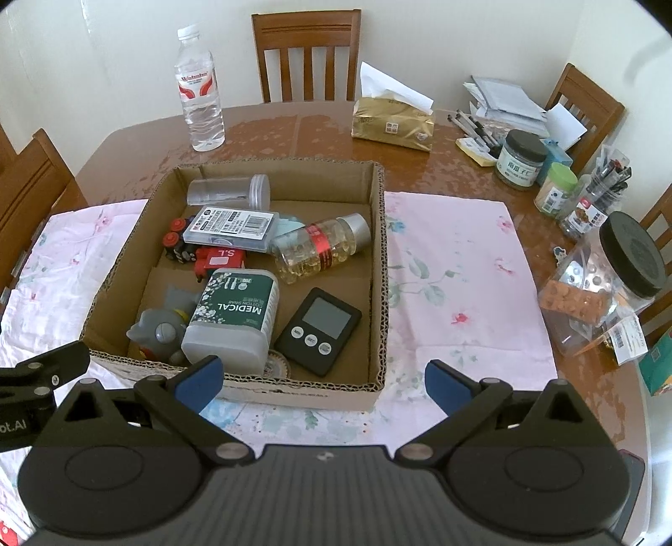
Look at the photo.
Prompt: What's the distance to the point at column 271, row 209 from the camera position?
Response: The point at column 271, row 209 sits about 37 cm away.

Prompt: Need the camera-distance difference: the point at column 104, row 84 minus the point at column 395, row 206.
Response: 53 cm behind.

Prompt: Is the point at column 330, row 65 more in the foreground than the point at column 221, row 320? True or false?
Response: false

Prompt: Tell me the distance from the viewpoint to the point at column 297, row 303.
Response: The camera is 29 cm from the point at column 297, row 303.

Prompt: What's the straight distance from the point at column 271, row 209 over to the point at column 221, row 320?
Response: roughly 19 cm

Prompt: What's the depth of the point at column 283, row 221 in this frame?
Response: It's roughly 32 cm from the lens.

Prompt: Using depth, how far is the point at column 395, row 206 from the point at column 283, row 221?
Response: ~15 cm

